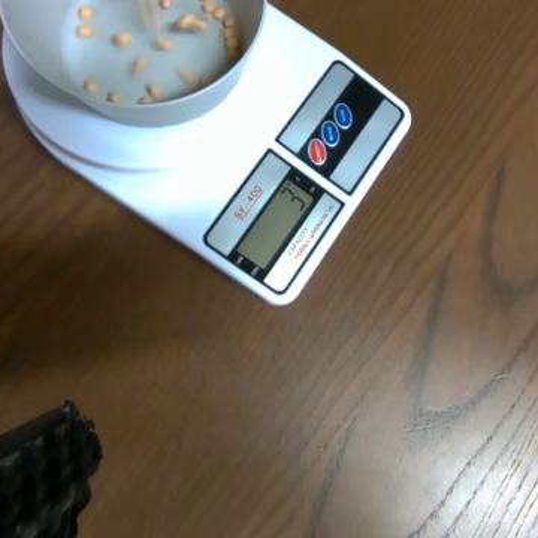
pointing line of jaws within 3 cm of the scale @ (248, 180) No
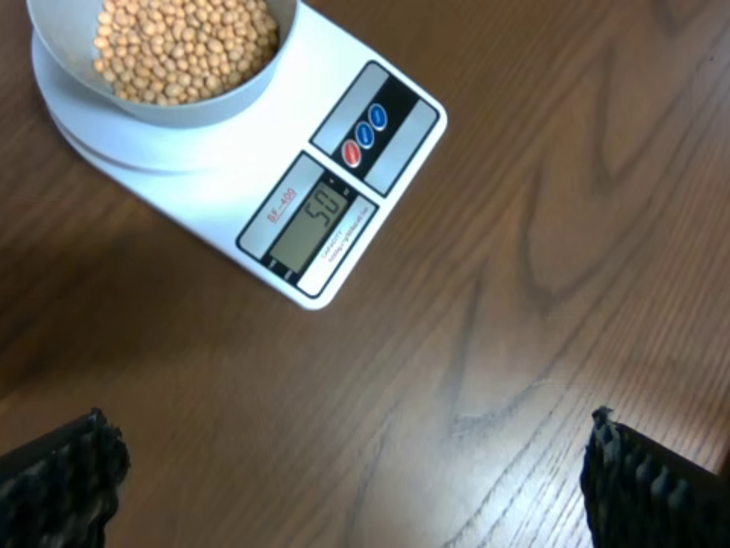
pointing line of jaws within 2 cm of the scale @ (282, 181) No
